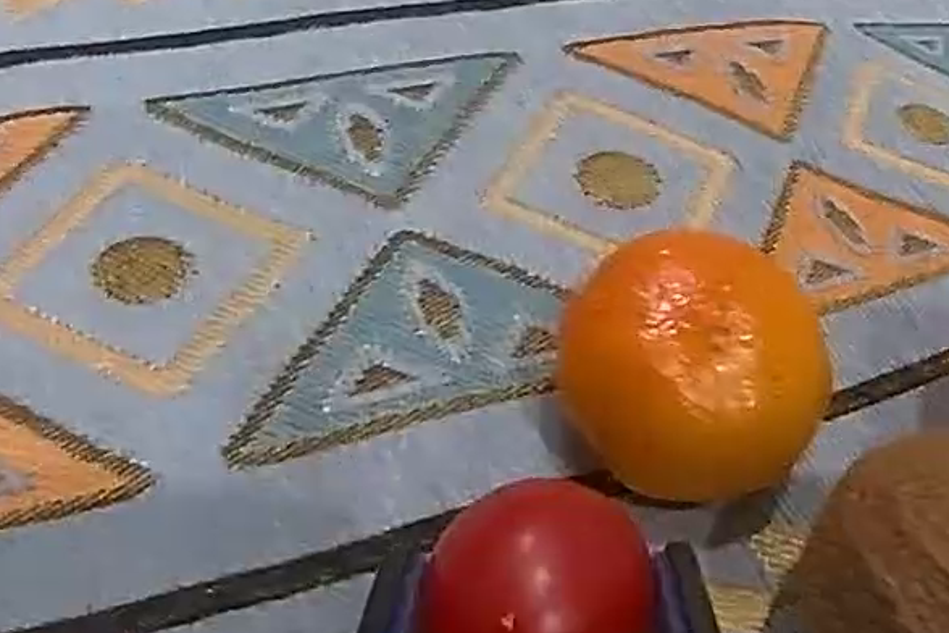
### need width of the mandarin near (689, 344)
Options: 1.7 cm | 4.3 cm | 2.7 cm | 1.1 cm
4.3 cm

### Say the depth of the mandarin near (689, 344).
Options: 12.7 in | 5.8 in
5.8 in

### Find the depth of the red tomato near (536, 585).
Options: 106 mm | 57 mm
106 mm

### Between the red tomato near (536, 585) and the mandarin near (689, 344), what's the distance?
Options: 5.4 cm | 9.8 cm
5.4 cm

